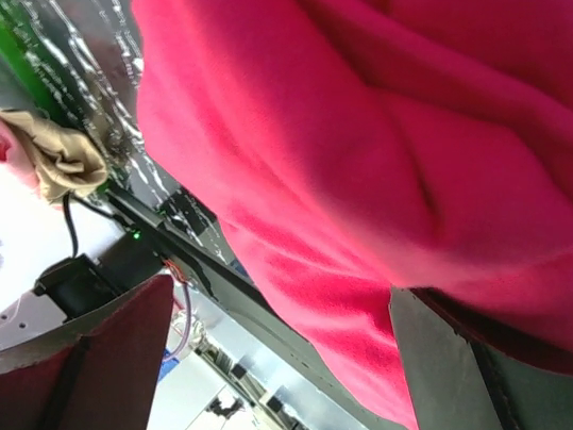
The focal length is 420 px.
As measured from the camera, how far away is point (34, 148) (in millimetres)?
411

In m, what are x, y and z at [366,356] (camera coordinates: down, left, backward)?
(0.052, -0.029, -0.152)

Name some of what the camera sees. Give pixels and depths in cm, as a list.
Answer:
- tan t-shirt (68, 165): 41.6 cm

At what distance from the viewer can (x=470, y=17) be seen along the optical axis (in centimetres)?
7.5

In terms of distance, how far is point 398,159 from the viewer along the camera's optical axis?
0.273 ft

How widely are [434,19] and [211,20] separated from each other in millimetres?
44

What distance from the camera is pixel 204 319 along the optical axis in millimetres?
738

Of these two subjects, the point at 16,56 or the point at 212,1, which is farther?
the point at 16,56

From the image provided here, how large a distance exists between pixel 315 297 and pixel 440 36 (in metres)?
0.094

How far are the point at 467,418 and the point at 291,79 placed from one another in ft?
0.262

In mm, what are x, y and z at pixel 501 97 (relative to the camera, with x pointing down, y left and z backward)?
(-21, -38, -75)

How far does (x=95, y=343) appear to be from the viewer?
88 millimetres

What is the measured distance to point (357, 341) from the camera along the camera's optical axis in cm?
15.1

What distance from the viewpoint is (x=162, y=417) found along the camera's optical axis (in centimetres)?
261.5

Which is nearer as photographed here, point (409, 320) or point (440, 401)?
point (440, 401)

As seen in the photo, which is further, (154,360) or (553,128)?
(154,360)

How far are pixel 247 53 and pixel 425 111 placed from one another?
0.038 metres

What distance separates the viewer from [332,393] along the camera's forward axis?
0.408 metres
